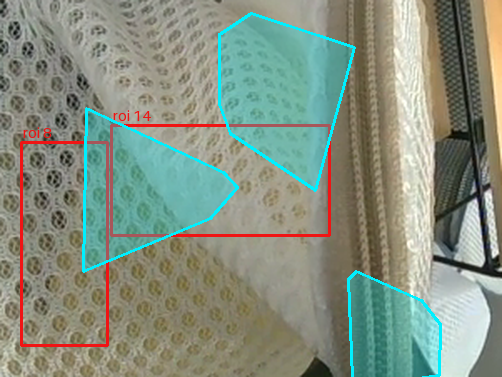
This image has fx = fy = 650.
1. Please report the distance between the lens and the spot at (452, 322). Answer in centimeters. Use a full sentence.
The spot at (452, 322) sits 45.6 cm from the camera.
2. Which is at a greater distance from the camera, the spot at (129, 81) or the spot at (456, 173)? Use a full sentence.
Of the spot at (129, 81) and the spot at (456, 173), the more remote from the camera is the spot at (456, 173).
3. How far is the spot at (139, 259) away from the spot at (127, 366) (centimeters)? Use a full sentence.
The direct distance between the spot at (139, 259) and the spot at (127, 366) works out to 2.3 cm.
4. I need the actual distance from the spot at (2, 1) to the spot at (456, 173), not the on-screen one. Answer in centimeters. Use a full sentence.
Taking depth into account, the spot at (2, 1) and the spot at (456, 173) are 43.9 cm apart.
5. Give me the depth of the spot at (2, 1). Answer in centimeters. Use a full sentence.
From the look of it, the spot at (2, 1) is 13.5 cm from the camera.
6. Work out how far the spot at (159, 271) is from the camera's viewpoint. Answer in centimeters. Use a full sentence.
The z-distance from the camera to the spot at (159, 271) is 14.4 cm.
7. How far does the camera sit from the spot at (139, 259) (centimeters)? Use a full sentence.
Seen from the camera, the spot at (139, 259) lies at a depth of 14.3 cm.
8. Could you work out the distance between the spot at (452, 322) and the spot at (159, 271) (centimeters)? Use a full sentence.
The 3D distance between the spot at (452, 322) and the spot at (159, 271) comes to 36.2 cm.
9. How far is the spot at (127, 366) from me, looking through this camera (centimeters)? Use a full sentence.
The spot at (127, 366) lies at roughly 14.1 cm from the camera.
